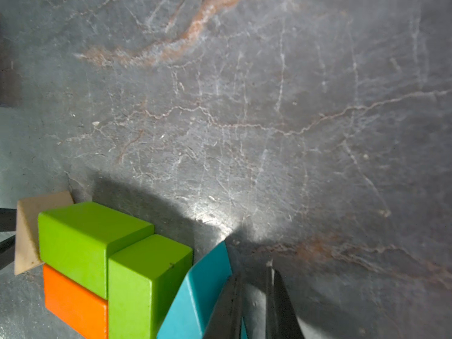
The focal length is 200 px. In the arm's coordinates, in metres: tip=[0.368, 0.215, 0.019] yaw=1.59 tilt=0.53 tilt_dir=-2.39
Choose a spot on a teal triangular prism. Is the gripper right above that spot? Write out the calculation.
Teal triangular prism: pixel (193, 302)
Where the gripper would land: (264, 282)
Gap right in the picture: about -0.021 m
Gap up in the picture: about 0.004 m
Picture right, in the arm's axes = (cos(yaw), sin(yaw)) = (cos(1.59), sin(1.59)) = (-0.019, 1.000)
Picture up, in the arm's axes = (-sin(yaw), cos(yaw)) = (-1.000, -0.019)
Move = gap right * picture right + gap up * picture up = -0.021 * (-0.019, 1.000) + 0.004 * (-1.000, -0.019) = (-0.004, -0.021) m
Target = tip + move = (0.368, 0.215) + (-0.004, -0.021) = (0.364, 0.194) m
Length of the move = sqrt((-0.004)^2 + (-0.021)^2) = 0.021 m
Lined up (within 0.02 m)? 0.021 >= 0.02, so no
